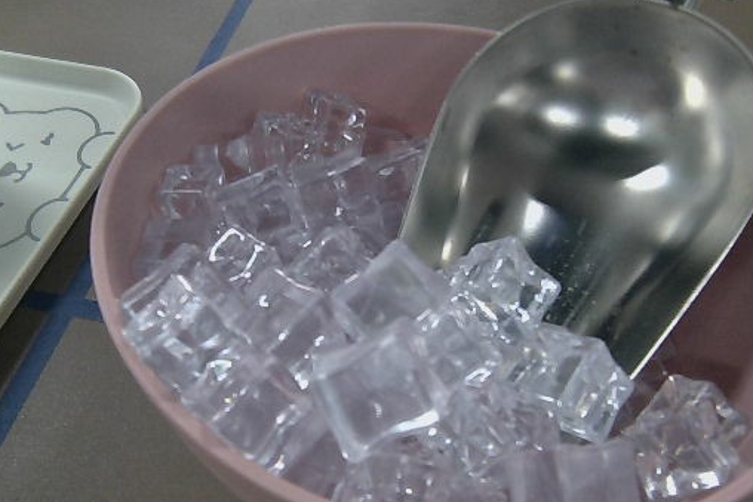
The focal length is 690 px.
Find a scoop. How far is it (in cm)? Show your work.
Location: (605, 136)
Endpoints: (472, 61), (749, 214)
Apparent span = √((749 − 472)² + (214 − 61)²) = 316 px
Actual span ≈ 9.7 cm
Depth = focal length × actual span / apparent span = 690 × 9.7 / 316 = 21.2 cm
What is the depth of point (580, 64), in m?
0.215
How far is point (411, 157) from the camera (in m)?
0.256
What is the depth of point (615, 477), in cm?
17.2
